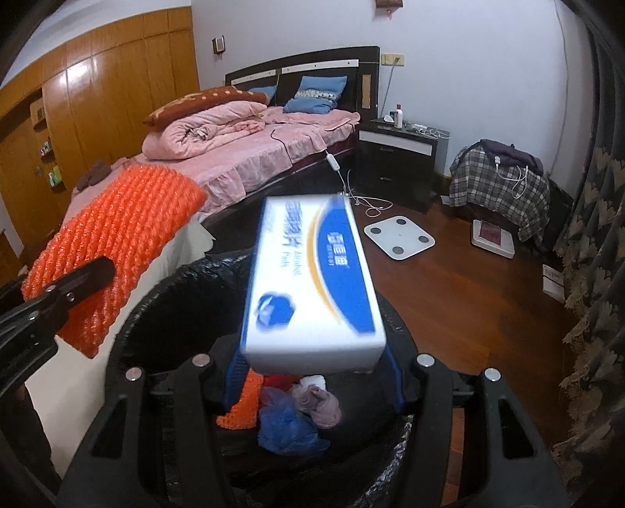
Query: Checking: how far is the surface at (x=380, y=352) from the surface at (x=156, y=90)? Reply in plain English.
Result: Looks like 3.70 m.
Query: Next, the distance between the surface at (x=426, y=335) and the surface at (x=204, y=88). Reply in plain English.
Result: My estimate is 3.70 m.
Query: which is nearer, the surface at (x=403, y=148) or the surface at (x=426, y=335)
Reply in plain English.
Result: the surface at (x=426, y=335)
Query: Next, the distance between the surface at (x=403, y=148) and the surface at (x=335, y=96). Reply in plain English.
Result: Roughly 0.65 m.
